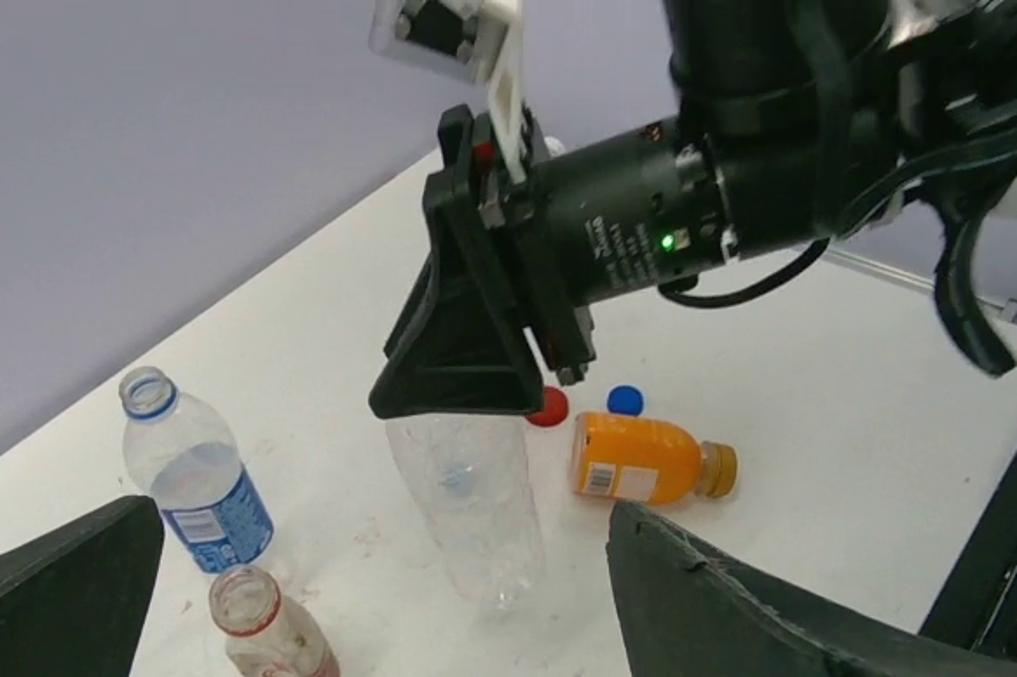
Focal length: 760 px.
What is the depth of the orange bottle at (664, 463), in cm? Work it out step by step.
Real size ≈ 12.6 cm
Edges: (573, 450), (737, 474)
Apparent size = √((737 − 573)² + (474 − 450)²) = 166 px
Distance from the camera = focal length × real size / apparent size = 760 × 12.6 / 166 = 57.7 cm
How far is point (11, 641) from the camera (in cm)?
9.5
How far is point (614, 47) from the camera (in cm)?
85.2
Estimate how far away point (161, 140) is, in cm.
70.3
